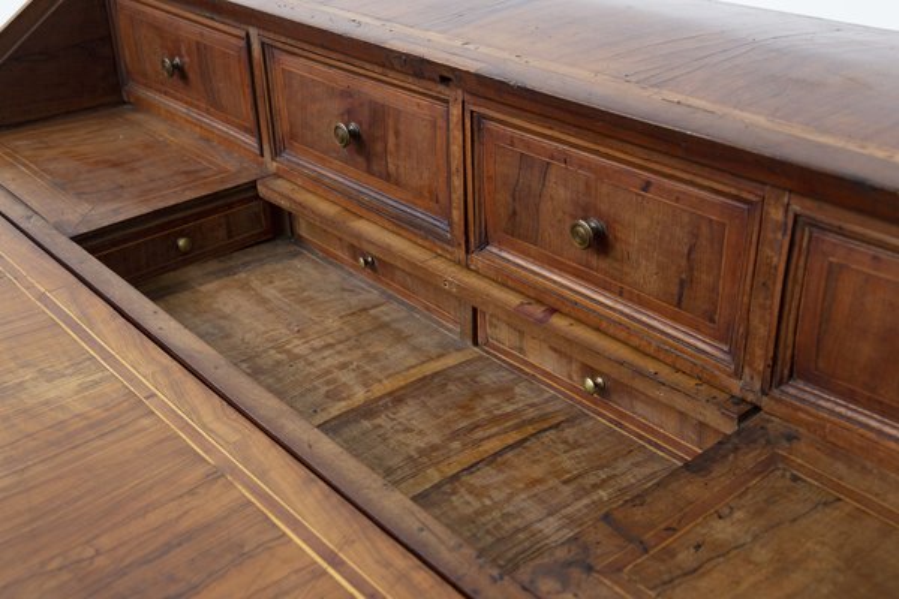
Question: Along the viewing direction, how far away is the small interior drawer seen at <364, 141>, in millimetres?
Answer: 1337 mm.

